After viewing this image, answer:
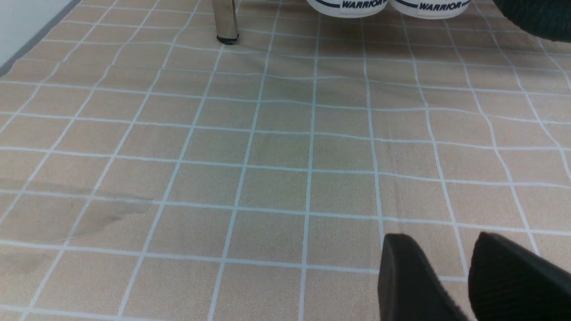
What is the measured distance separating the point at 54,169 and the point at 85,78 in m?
0.116

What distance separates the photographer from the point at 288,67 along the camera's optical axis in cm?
39.1

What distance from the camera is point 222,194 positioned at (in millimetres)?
278

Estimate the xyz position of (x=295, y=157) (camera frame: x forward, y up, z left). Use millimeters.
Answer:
(306, 6, -6)

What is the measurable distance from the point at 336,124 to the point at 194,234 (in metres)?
0.149

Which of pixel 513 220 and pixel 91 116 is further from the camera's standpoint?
pixel 91 116

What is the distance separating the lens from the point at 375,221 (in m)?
0.266

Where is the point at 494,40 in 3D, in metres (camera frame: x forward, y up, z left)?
(0.437, 0.135, -0.223)

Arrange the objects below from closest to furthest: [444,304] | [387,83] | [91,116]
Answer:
1. [444,304]
2. [91,116]
3. [387,83]

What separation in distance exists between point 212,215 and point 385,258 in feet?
0.567

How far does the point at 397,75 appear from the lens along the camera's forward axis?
385 millimetres

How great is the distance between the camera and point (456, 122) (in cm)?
33.9

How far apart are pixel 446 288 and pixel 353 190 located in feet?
0.282

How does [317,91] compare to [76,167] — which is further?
[317,91]

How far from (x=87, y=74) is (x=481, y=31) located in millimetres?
412

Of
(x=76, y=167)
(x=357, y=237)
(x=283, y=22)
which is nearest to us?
(x=357, y=237)

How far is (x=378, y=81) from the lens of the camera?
1.239ft

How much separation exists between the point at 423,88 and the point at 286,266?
0.731 feet

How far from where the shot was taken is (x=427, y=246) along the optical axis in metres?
0.253

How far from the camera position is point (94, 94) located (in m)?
0.352

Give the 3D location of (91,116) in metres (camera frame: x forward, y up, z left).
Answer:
(0.332, 0.041, 0.161)

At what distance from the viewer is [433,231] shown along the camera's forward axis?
0.261 m

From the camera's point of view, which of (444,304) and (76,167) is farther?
(76,167)
